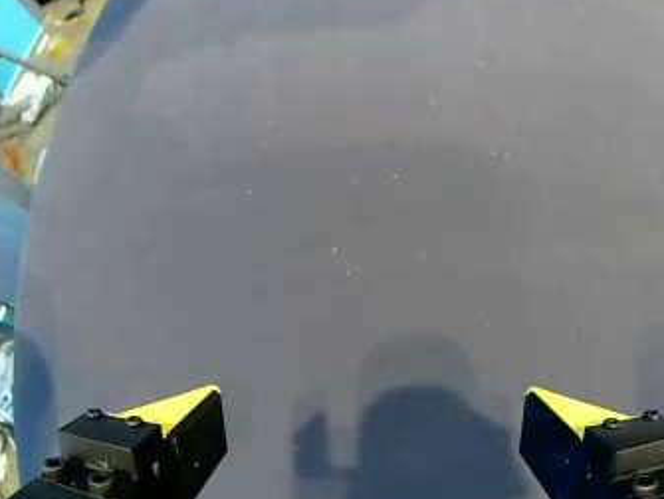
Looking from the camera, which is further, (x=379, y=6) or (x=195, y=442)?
(x=379, y=6)

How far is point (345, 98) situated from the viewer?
0.982 feet

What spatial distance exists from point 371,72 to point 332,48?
0.046 m

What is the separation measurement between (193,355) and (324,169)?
0.508ft

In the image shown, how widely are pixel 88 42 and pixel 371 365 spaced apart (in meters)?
0.495

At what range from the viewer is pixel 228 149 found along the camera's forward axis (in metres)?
0.306

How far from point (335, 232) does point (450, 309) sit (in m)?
0.088

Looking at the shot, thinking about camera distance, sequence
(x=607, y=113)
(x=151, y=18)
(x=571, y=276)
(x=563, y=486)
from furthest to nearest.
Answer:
1. (x=151, y=18)
2. (x=607, y=113)
3. (x=571, y=276)
4. (x=563, y=486)

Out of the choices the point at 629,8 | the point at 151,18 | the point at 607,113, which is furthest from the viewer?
the point at 151,18

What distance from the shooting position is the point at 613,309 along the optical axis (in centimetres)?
21.7

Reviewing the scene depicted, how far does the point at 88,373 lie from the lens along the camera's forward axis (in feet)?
0.907

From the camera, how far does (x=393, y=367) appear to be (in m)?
0.237

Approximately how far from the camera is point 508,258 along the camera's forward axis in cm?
24.1

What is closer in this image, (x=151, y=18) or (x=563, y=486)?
(x=563, y=486)

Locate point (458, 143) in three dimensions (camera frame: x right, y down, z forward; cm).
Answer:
(8.6, -7.3, 27.1)

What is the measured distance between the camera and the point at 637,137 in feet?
0.801

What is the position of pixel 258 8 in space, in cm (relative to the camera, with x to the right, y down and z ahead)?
(-7.7, -23.3, 35.5)

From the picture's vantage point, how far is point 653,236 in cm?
22.2

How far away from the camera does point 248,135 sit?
0.307 meters

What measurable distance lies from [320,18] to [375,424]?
1.078ft

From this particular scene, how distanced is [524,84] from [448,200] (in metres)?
0.119

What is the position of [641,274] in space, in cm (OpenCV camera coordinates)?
(20.0, 1.7, 21.8)

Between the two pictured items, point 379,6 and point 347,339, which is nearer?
point 347,339
